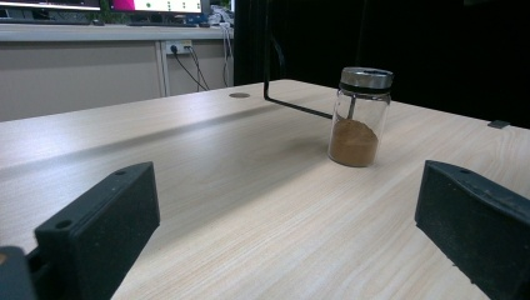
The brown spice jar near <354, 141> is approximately 5 centimeters in width.
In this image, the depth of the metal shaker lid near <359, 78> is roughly 28 centimeters.
